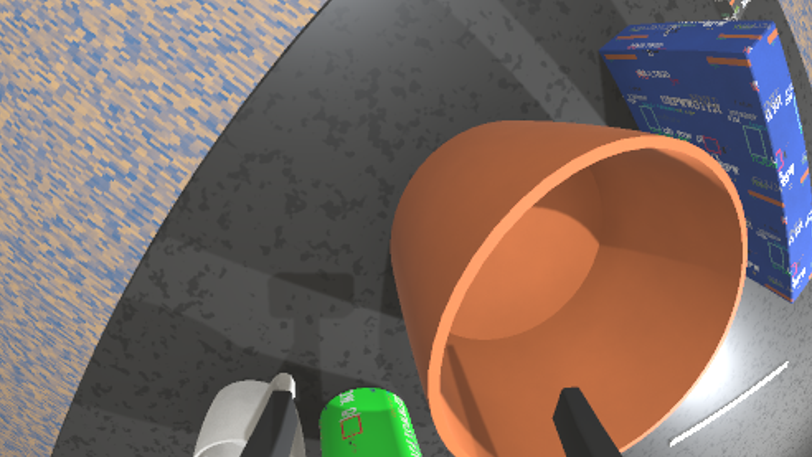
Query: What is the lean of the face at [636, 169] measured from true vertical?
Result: 4°
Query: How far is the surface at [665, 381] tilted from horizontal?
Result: 88°
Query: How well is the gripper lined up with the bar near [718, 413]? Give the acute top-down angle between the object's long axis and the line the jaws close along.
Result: 12°
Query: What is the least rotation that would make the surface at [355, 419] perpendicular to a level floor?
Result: 0°
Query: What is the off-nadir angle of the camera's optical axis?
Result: 23°
